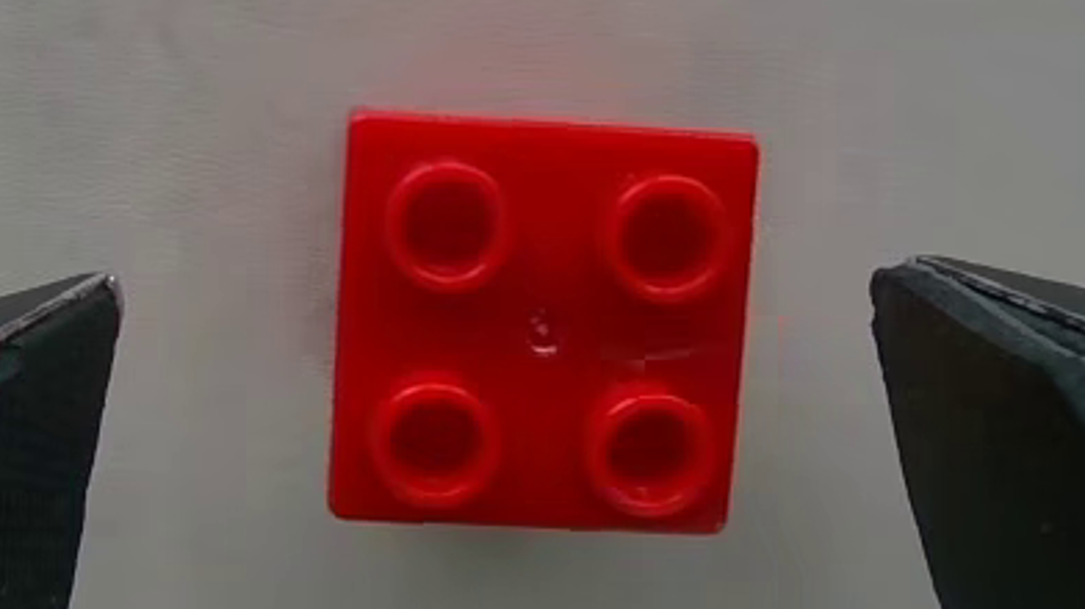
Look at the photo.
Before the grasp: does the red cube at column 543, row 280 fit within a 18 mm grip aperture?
nope
